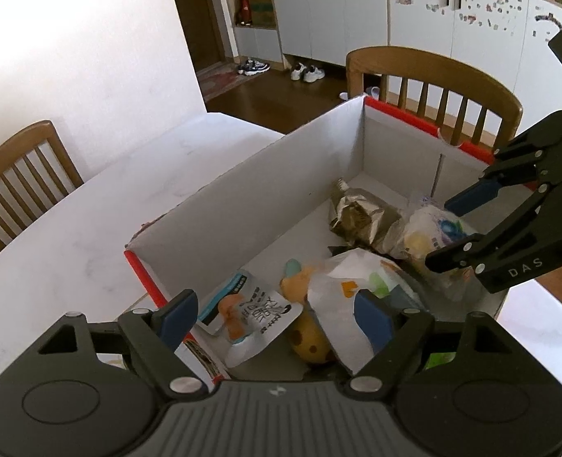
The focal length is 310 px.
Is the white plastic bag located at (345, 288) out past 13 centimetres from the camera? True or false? True
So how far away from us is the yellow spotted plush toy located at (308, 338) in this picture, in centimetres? Around 21.0 centimetres.
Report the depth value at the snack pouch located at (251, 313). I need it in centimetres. Roughly 23.4 centimetres.
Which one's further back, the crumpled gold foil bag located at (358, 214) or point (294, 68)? Point (294, 68) lies farther out.
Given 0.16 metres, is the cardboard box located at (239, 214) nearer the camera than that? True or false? False
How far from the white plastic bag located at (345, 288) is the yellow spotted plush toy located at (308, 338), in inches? Approximately 1.8 inches.
